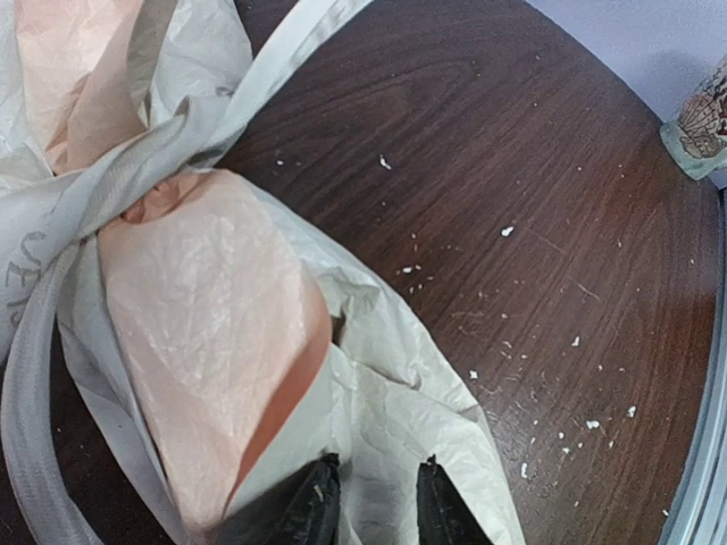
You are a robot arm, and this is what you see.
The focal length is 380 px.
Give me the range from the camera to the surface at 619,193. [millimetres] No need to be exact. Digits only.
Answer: 234
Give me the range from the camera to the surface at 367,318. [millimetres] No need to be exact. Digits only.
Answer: 113
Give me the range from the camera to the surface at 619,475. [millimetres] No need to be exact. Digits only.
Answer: 145
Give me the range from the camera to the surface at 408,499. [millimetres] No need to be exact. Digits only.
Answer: 100
